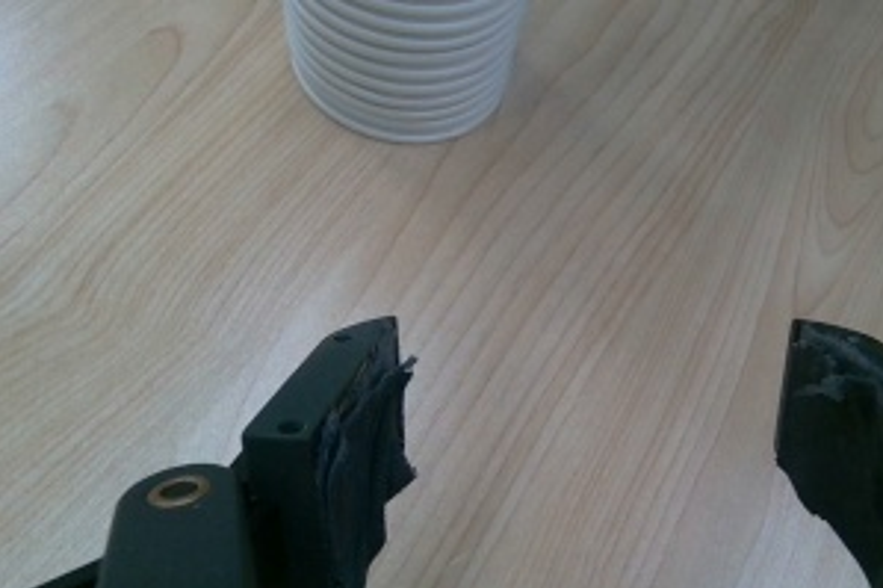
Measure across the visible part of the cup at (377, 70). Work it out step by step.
Real span ≈ 6.6 cm
Edges: (296, 70), (509, 70)
Span in pixels = 509 - 296 = 213 px
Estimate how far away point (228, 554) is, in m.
0.06
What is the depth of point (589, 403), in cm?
18.2
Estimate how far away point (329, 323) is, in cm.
17.6
